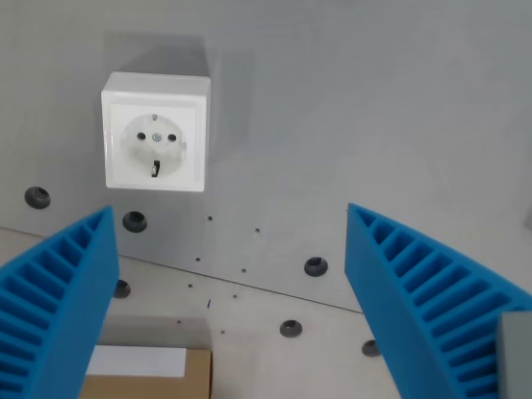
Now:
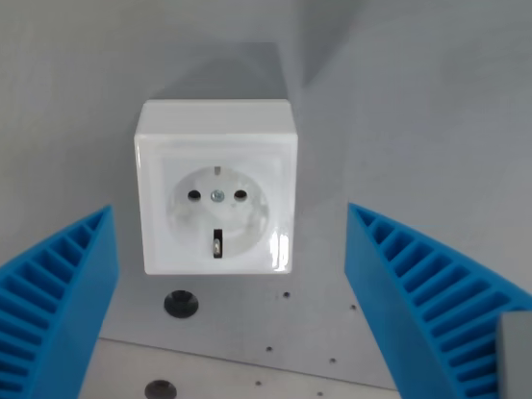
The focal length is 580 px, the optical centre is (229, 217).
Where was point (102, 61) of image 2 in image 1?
[84, 43]
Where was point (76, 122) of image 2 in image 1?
[64, 84]
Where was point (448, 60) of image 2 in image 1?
[315, 55]
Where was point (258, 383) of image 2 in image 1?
[190, 285]
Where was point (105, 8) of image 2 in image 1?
[87, 8]
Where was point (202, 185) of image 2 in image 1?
[146, 129]
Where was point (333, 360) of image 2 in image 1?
[244, 270]
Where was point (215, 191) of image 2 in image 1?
[155, 134]
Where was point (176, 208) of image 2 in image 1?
[128, 142]
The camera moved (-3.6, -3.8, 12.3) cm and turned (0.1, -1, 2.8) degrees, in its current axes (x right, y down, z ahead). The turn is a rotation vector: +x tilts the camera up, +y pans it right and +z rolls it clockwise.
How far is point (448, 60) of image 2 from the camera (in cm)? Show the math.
Same point in image 1: (315, 55)
Lens distortion: small
Corrected for the turn = (315, 55) rotated by (-0.1, 1, -2.8) degrees = (317, 51)
Parallax in x = 317 - 448 = -131 px
Pixels from centre = 317 - 229 = 88 px
Depth = (focal length · move right - pixels from centre · move ahead) / parallax = (580 · (-3.6) - 88 · 12.3) / (-131) = (-2088 - 1082.4) / (-131) = -3170.4 / (-131) = 24.2 cm
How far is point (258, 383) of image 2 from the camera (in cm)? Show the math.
Same point in image 1: (190, 285)
Lens distortion: small
Corrected for the turn = (190, 285) rotated by (-0.1, 1, -2.8) degrees = (204, 288)
Parallax in y = 288 - 383 = -95 px
Pixels from centre = 288 - 217 = 71 px
Depth = (focal length · move down - pixels from centre · move ahead) / parallax = (580 · (-3.8) - 71 · 12.3) / (-95) = (-2204 - 873.3) / (-95) = -3077.3 / (-95) = 32.4 cm
